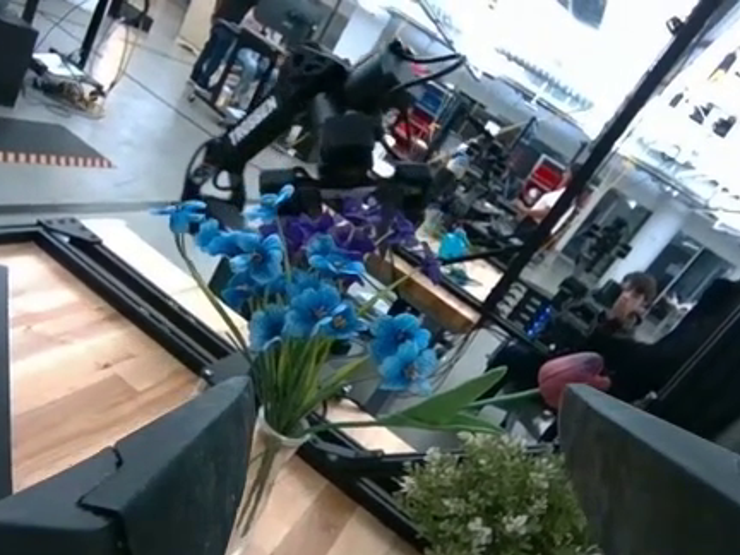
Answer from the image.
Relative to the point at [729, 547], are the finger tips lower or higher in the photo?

higher

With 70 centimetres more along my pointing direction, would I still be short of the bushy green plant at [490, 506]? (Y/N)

N

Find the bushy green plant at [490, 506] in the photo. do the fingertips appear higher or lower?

higher

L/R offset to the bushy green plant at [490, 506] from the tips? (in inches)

3.9 inches to the right

